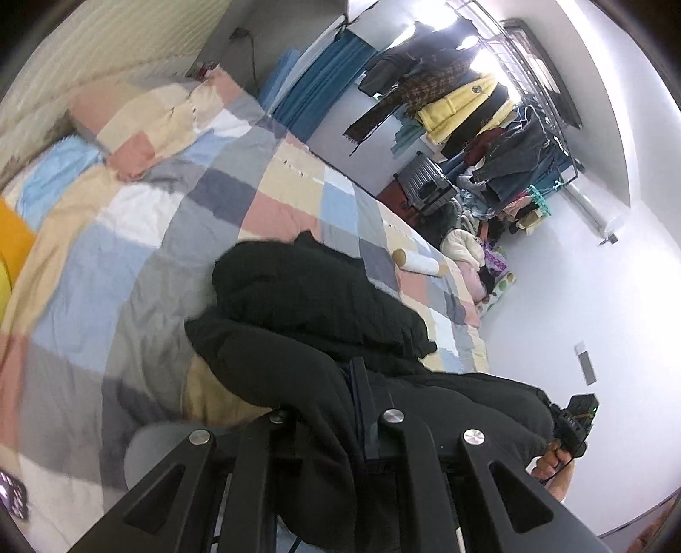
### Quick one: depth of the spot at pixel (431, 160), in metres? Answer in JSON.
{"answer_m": 2.19}

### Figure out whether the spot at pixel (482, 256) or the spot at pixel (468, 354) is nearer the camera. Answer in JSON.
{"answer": "spot at pixel (468, 354)"}

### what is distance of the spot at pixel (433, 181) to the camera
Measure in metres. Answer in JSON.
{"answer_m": 1.99}

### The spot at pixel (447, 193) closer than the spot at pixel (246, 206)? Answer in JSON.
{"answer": false}

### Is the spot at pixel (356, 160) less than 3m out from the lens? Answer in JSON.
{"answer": true}

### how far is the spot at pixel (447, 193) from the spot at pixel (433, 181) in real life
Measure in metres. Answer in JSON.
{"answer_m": 0.17}

